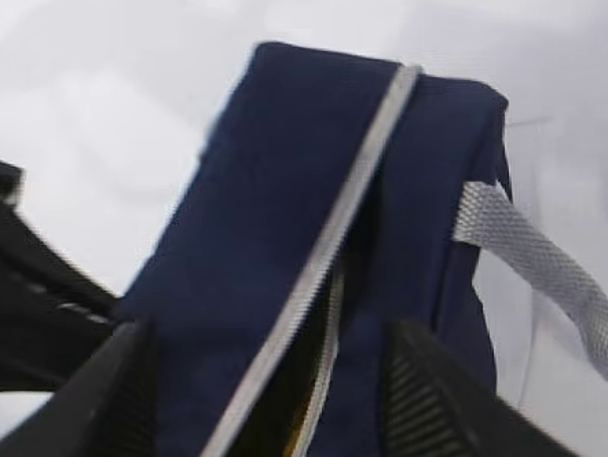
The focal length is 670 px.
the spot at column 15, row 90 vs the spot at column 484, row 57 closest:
the spot at column 484, row 57
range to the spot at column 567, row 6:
0.453 m
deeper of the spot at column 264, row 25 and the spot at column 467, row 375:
the spot at column 264, row 25
